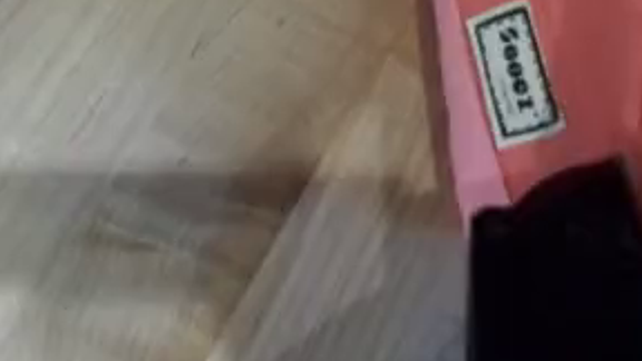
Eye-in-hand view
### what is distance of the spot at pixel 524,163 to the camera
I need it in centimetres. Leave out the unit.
21.5

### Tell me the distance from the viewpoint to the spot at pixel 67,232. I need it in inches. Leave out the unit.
9.0

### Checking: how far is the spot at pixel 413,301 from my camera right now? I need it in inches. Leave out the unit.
9.6

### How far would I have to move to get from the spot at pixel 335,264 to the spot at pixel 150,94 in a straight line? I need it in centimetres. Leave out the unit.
7.1

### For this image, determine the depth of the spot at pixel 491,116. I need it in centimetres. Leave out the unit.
22.0

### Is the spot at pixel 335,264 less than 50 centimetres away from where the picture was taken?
yes

